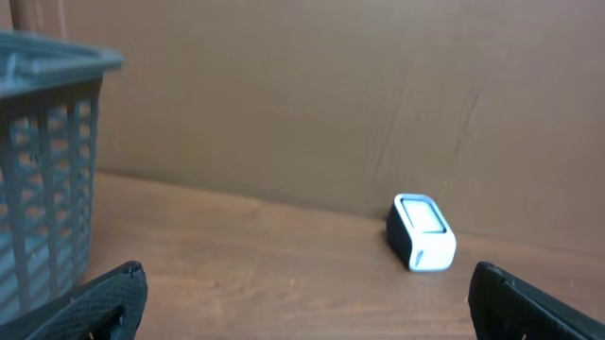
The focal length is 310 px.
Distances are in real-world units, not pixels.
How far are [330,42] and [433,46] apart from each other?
0.187 m

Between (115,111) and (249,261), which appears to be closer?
(249,261)

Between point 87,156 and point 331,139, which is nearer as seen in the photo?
point 87,156

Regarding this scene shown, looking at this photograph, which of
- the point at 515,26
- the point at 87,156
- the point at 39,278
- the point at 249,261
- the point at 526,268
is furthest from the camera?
the point at 526,268

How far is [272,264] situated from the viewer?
485 mm

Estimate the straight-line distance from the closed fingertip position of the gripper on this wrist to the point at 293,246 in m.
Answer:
0.454

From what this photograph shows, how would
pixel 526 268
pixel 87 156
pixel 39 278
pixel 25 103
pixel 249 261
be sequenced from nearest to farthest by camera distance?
pixel 25 103, pixel 39 278, pixel 87 156, pixel 249 261, pixel 526 268

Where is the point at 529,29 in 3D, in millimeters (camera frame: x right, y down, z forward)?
(399, -251, 537)

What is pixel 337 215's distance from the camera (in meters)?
0.666

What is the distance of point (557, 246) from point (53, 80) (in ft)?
3.067

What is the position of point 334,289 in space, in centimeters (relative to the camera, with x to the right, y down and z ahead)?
(4.5, 17.7, 45.8)

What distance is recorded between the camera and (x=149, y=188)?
62.9 cm

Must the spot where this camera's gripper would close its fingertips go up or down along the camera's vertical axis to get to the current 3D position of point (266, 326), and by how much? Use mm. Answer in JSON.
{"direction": "down", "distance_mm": 158}

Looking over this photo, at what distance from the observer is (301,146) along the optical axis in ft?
2.088

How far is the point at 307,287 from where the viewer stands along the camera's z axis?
453mm

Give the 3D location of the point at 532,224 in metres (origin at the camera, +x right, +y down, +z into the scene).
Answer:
(0.514, 0.119, 0.684)

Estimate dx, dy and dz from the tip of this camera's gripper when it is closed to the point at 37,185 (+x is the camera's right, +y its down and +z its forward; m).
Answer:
(-0.211, -0.022, 0.146)

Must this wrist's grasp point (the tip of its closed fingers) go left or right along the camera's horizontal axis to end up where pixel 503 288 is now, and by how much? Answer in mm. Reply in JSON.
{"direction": "right", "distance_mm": 48}

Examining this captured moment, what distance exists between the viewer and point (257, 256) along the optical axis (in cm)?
49.7

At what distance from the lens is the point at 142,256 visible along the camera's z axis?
1.471ft

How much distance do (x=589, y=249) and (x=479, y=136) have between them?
408mm

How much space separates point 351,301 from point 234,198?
32.6 cm

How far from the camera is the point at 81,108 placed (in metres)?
0.267

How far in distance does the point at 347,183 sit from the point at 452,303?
29.4 cm

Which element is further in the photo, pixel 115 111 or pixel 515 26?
pixel 115 111

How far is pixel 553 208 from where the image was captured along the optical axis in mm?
668
